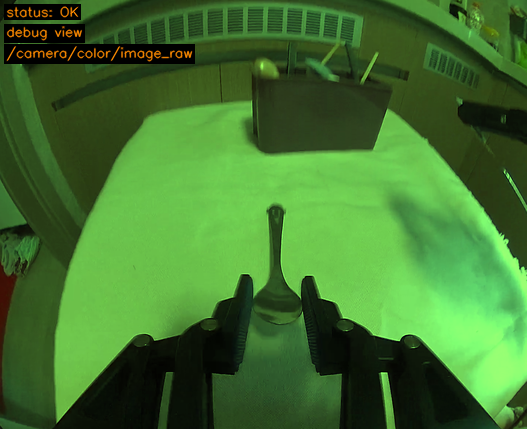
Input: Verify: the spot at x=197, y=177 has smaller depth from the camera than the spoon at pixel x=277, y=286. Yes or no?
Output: no
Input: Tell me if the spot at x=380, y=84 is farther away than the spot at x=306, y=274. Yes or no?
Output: yes
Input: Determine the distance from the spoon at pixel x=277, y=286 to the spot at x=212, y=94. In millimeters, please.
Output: ~414 mm
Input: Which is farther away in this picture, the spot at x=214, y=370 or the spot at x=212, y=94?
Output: The spot at x=212, y=94, I'd say.
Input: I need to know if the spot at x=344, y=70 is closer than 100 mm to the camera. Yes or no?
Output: no
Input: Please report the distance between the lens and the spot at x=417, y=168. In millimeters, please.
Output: 278 mm or so.
